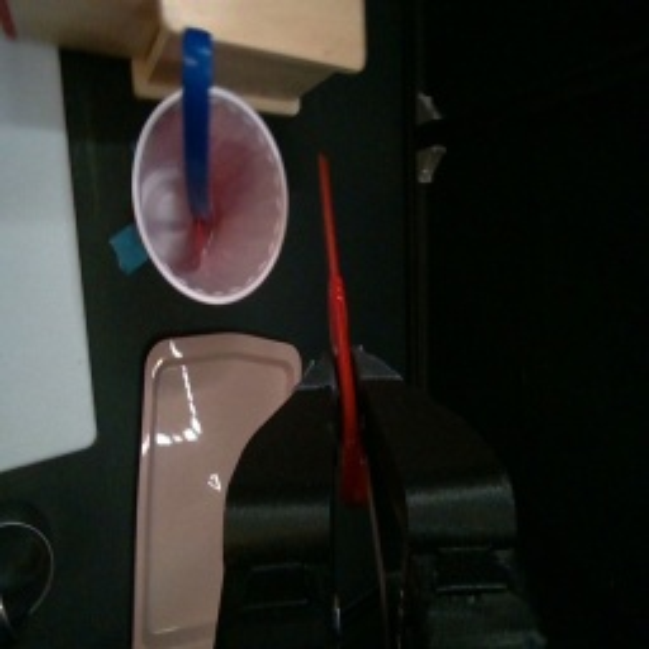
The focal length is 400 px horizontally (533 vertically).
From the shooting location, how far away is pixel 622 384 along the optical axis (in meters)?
0.35

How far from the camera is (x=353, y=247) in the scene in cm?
46.6

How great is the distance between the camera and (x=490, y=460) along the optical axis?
7.6 cm

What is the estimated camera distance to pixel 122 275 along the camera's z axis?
0.34 metres

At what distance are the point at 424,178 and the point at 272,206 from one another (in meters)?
0.27

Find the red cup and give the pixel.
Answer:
(211, 178)

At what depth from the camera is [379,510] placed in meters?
0.11

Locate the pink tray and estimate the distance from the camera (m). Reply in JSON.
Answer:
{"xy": [219, 482], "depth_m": 0.382}

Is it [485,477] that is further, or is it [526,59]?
[526,59]

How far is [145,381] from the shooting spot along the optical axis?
0.35 meters

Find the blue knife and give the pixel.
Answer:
(196, 128)

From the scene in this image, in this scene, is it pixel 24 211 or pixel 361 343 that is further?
pixel 361 343

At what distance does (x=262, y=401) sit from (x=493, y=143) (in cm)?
32.4

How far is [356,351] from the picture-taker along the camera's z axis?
13.7 centimetres

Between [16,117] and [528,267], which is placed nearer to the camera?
[16,117]

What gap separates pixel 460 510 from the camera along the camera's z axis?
70 millimetres

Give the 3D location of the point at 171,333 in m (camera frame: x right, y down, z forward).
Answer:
(-0.142, 0.005, 0.361)

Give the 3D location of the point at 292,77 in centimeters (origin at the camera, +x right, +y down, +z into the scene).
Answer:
(-3.0, -16.3, 34.6)

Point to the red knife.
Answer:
(333, 254)

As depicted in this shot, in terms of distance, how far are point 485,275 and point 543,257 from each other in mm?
66

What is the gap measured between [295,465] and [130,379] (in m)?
0.31
